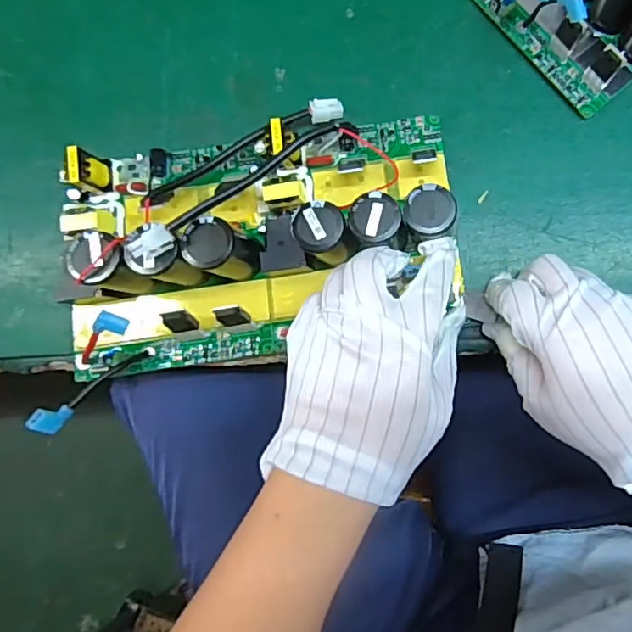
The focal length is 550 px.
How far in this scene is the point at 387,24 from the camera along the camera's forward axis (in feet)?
1.176

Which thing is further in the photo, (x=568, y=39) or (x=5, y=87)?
(x=5, y=87)

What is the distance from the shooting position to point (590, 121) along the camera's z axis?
0.319 metres

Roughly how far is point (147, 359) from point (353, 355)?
0.156 metres

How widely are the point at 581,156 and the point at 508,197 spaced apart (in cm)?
5.6

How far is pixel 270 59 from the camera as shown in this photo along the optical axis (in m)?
0.376

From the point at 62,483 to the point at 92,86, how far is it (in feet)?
3.259

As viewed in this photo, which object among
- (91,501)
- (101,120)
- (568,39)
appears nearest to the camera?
(568,39)

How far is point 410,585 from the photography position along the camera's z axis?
447 mm

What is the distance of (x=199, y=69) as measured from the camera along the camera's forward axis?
386mm

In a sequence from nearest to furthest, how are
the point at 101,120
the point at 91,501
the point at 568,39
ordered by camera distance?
the point at 568,39 → the point at 101,120 → the point at 91,501

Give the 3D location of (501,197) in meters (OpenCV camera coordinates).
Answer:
(0.122, -0.078, 0.333)

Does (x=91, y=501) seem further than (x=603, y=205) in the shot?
Yes

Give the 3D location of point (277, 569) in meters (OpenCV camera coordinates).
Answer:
(-0.011, 0.113, 0.280)

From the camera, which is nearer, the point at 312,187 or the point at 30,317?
the point at 312,187

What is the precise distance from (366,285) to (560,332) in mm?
101

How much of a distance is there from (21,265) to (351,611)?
0.326m

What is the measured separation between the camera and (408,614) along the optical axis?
433 millimetres

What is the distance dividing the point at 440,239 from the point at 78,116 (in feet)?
0.863

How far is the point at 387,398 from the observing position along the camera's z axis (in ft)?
0.894

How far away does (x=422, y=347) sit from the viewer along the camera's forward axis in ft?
0.901

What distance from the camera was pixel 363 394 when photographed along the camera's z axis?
27.5 cm

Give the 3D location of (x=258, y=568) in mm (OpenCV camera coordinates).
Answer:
(-20, 113, 284)
